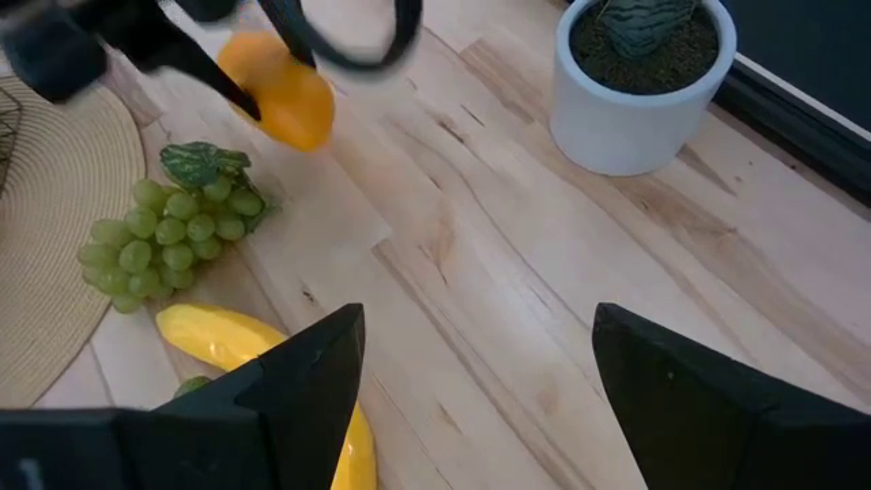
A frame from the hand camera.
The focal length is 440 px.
Is the yellow banana on the left or right of the gripper as seen in the photo?
Left
Is the orange-yellow fruit at x=286, y=86 on the gripper's right or left side?
Left
distance camera the orange-yellow fruit at x=286, y=86
In m, please.
Approximately 0.272 meters
how much up/down does the arm need to go, in the gripper frame, to face the orange-yellow fruit at x=286, y=86 straight on
In m, please.
Up: 0.054 meters
